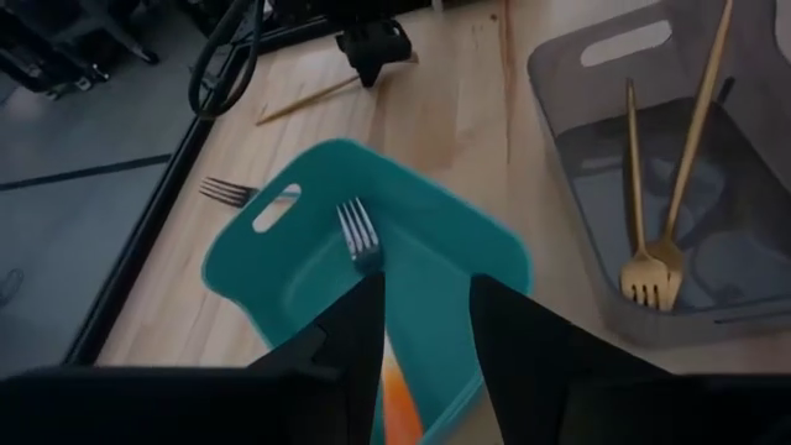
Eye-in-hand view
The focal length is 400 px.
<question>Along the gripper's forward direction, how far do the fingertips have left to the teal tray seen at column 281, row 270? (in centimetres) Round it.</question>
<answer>~20 centimetres.</answer>
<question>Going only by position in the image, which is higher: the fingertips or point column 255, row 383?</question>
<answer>The fingertips.</answer>
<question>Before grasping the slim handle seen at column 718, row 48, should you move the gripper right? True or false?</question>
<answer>True.</answer>
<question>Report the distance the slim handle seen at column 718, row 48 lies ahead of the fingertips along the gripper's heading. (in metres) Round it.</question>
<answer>~0.16 metres.</answer>
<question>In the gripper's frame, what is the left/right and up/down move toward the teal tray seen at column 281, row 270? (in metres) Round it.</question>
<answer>Left by 0.11 metres and down by 0.09 metres.</answer>
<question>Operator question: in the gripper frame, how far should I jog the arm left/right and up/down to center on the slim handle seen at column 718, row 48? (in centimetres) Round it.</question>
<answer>Right by 18 centimetres and up by 7 centimetres.</answer>
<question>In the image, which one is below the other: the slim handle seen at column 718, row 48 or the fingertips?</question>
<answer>The fingertips.</answer>
